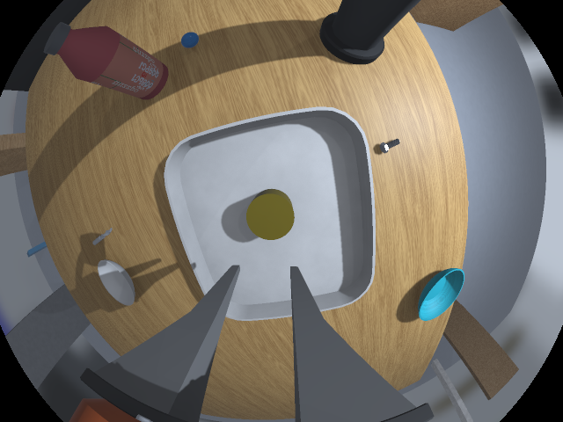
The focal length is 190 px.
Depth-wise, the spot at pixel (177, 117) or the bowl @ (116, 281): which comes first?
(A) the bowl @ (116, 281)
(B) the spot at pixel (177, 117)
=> (B)
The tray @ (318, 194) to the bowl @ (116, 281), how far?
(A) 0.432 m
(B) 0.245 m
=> (A)
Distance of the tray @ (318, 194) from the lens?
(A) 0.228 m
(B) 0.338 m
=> (A)
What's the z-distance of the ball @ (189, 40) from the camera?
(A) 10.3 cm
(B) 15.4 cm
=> (B)
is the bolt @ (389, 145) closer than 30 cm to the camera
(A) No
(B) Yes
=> (B)
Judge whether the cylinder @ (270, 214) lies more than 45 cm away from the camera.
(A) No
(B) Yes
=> (A)
